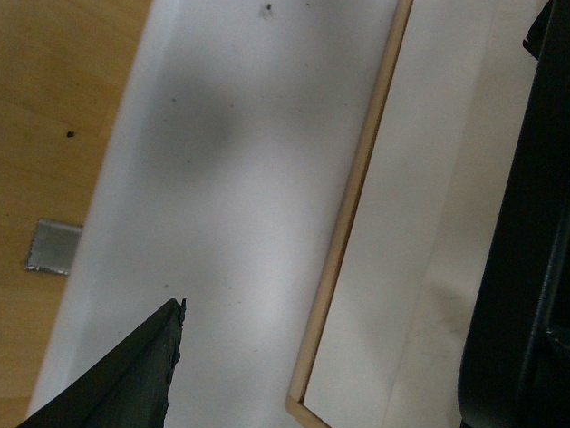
I want to know how far the thin wooden edge strip at x=349, y=225 is from the camera. (Unit: cm) Leave out the unit. Answer: 26.6
What's the z-distance of the spot at pixel x=169, y=363 from the camera in cm? Leave out the unit. Answer: 9.1
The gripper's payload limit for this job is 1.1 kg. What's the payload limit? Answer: The payload limit is 1.1 kg.
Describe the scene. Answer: A broad white surface runs diagonally through the view, with a thin wooden strip along it and a paler surface beyond. Yellowish-brown wood with a small grey piece shows on the left. Dark shapes, probably parts of the gripper, come in at the lower left and right.
What is the depth value of the spot at x=239, y=178 in cm? Leave out the unit. Answer: 22.3
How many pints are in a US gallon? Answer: There are 8 US pints in a US gallon.
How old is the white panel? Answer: I can't tell the white panel's age from a photo.
What's the camera depth reading for the spot at pixel x=243, y=111 in cm? Leave out the unit. Answer: 22.1
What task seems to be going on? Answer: The gripper seems to be moving over or near a white surface, but the exact task isn't clear.
